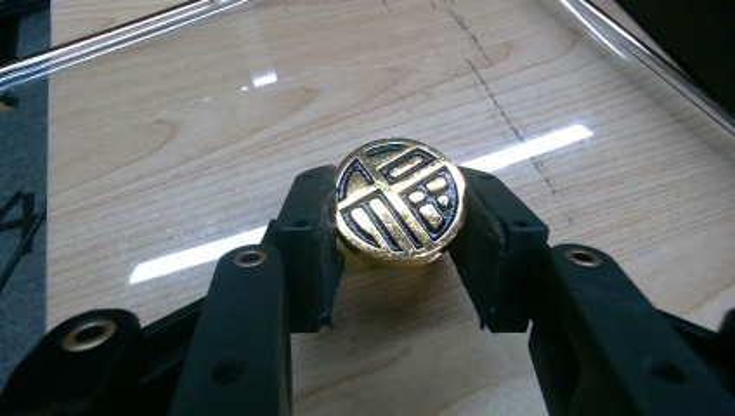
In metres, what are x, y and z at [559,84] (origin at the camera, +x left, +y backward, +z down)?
(-0.076, -0.148, -0.049)

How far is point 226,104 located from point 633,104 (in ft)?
0.507

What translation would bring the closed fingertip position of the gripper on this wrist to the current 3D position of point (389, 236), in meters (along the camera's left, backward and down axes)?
(0.000, 0.031, 0.010)

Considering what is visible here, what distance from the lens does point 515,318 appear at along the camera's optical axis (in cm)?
7.9

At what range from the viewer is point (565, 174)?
0.422ft

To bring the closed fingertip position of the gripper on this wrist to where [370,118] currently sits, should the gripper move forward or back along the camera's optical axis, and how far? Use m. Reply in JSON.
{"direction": "forward", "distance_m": 0.028}

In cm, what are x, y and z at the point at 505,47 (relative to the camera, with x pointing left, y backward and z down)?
(-5.7, -15.6, -6.7)

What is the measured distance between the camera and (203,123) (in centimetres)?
13.1

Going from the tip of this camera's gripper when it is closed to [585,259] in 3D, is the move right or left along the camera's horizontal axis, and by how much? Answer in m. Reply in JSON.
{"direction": "right", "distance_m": 0.037}

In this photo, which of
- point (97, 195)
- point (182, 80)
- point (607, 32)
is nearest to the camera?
point (97, 195)

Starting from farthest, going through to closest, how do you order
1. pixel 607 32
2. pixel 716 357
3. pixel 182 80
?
1. pixel 607 32
2. pixel 182 80
3. pixel 716 357

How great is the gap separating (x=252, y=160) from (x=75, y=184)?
0.056m

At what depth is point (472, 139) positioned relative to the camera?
0.134 m

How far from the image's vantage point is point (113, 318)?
60 millimetres

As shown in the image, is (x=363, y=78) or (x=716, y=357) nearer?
(x=716, y=357)

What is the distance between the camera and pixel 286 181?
0.122 metres

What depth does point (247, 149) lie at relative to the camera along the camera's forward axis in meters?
0.127

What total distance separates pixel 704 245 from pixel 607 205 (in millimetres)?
31

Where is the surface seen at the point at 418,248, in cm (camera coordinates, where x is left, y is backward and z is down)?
(-1.0, -7.6, 0.8)

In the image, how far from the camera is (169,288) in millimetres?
105

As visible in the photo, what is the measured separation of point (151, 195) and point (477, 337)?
0.351 feet

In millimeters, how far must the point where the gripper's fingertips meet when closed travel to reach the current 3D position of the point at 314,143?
37

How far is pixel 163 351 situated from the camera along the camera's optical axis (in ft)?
0.214

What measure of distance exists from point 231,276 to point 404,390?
0.056 m

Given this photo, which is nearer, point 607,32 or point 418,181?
point 418,181

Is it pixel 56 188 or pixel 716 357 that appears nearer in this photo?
pixel 716 357
